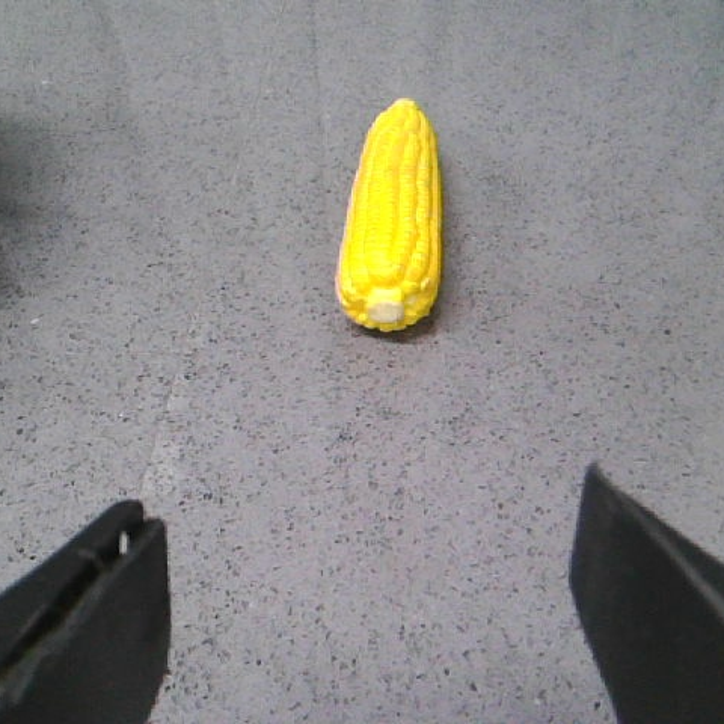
The side of the gripper that the corn is on is the right.
Looking down the gripper's axis, the fingertips are behind the corn by 23.2 centimetres.
